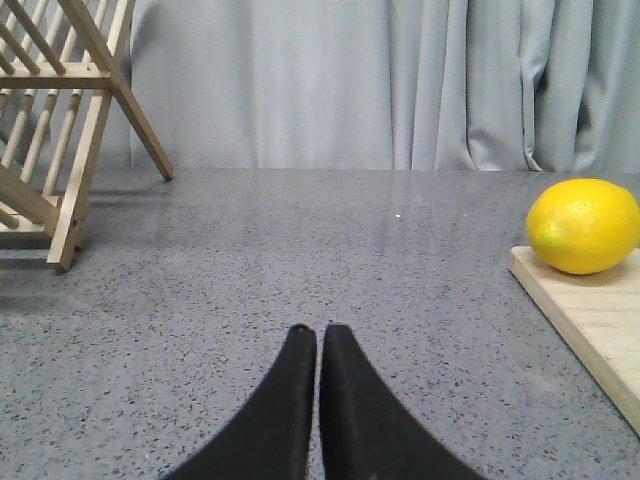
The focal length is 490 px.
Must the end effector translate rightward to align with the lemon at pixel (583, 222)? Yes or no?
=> yes
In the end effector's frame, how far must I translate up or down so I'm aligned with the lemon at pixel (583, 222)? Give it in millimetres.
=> down 41 millimetres
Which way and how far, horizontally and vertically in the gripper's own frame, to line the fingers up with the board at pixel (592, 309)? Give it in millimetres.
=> right 168 millimetres, down 86 millimetres
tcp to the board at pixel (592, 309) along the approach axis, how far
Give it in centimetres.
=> 16.5 centimetres
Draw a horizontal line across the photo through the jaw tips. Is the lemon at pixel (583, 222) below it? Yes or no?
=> no
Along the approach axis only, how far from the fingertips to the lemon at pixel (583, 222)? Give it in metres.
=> 0.197 metres
